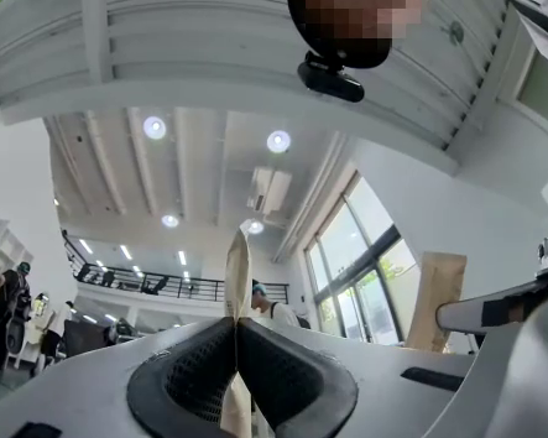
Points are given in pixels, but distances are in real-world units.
How much distance lies between pixel <348, 272> and pixel <249, 146>, point to point? No need to be exact.
3.8 metres
Check which of pixel <257, 274> and pixel <249, 146> is farther from the camera.
Pixel <257, 274>
What's the length of the vector from pixel <136, 301> to pixel <277, 254>? No need to be exact.
4.7 metres
Guess how far pixel <277, 254> is from the lens. No need to be exact.
6.2 metres
